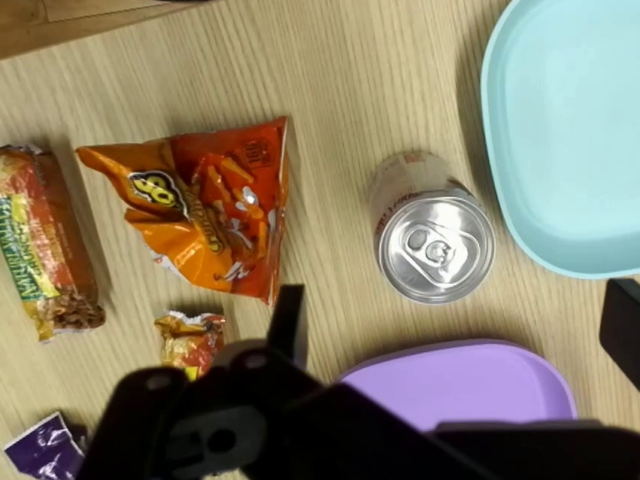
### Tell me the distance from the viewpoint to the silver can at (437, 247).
around 24.5 cm

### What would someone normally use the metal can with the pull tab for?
It is normally used to hold a drink.

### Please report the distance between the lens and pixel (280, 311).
around 14.0 cm

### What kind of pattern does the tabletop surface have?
A light wood grain with fine streaks

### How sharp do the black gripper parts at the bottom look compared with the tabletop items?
The gripper parts look blurrier than the items on the table.

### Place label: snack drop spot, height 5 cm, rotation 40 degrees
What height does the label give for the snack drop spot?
5 cm

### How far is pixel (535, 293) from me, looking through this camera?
around 36.9 cm

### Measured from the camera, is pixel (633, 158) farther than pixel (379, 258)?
yep

